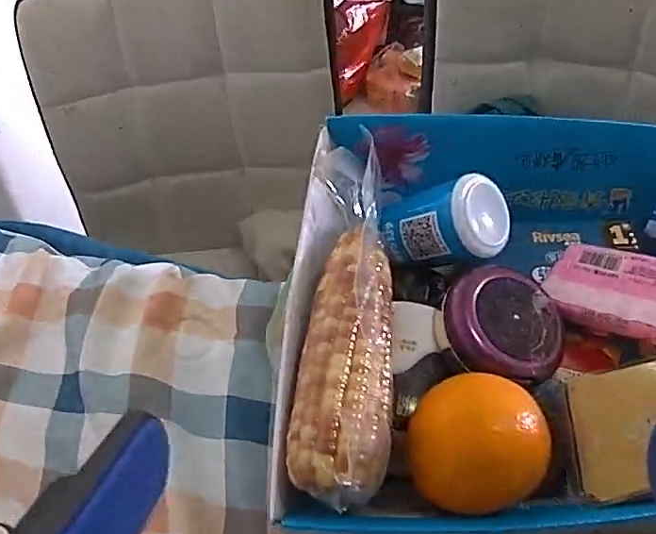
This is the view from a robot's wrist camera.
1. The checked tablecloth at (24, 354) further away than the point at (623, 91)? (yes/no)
No
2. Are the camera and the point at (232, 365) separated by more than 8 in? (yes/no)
Yes
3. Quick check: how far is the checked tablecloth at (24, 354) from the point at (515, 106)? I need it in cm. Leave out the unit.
57.3
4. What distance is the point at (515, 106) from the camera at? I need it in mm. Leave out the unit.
640
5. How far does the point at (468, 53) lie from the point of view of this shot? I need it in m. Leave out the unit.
0.608
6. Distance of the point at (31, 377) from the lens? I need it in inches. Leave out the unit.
14.4
